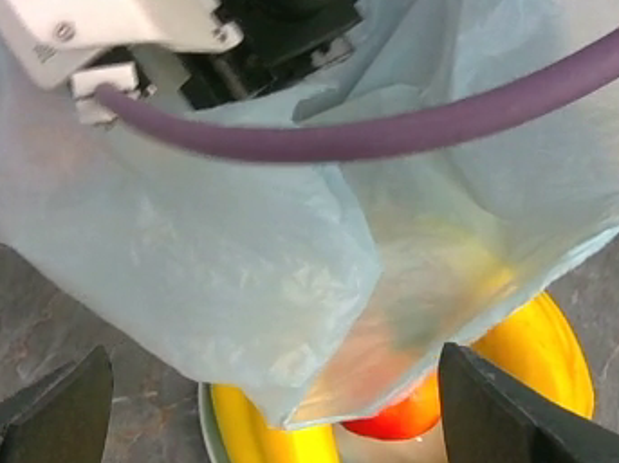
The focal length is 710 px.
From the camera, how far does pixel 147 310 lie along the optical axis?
28.0 cm

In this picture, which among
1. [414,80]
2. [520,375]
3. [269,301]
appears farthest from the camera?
[414,80]

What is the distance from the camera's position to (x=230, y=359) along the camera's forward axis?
0.898ft

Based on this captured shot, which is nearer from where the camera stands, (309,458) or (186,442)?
(309,458)

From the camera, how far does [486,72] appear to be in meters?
0.391

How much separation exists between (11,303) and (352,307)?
20.2 centimetres

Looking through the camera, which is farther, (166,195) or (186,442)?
(186,442)

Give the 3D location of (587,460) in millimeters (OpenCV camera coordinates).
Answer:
(33, 28, 85)

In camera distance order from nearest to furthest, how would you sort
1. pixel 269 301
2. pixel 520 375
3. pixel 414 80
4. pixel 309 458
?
pixel 269 301 → pixel 309 458 → pixel 520 375 → pixel 414 80

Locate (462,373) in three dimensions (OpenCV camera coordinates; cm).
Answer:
(2.8, 2.6, 13.1)

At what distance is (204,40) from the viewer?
0.254 m

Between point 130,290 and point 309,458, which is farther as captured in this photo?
point 309,458

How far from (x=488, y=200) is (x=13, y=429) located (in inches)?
12.44

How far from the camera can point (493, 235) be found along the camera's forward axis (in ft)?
1.190

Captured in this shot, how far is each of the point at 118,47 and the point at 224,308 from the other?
10.5 centimetres

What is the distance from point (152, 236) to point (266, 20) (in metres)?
0.095

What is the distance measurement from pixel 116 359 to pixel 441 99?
23.2 cm

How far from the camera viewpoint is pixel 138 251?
11.09 inches

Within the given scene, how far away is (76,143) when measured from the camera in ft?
0.917

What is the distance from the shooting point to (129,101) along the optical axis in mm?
214

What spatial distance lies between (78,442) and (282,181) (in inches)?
6.37

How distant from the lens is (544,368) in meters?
0.355

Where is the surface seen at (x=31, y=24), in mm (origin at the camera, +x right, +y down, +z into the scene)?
(-87, -65, 222)
